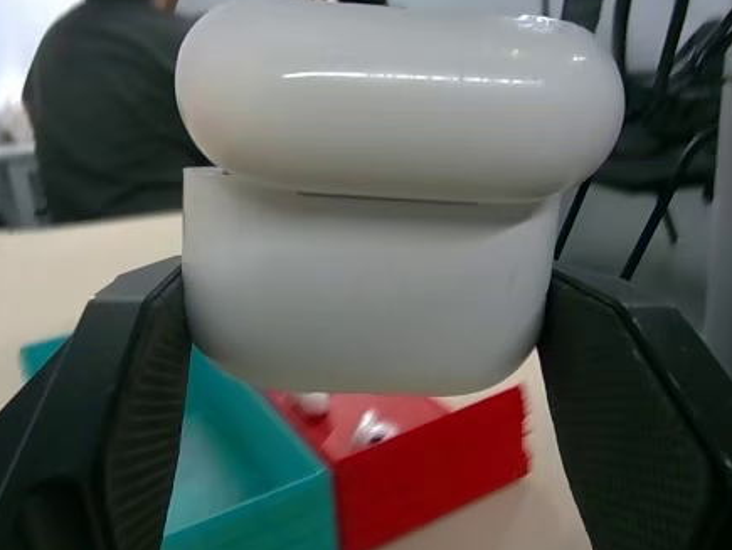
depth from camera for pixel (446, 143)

7.6 centimeters

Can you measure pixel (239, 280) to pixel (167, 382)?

1.6 centimeters

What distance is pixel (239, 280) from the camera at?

8.5 centimeters

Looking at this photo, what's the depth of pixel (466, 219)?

8.5 centimeters

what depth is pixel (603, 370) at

7.9 centimeters

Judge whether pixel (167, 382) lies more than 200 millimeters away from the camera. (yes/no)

No

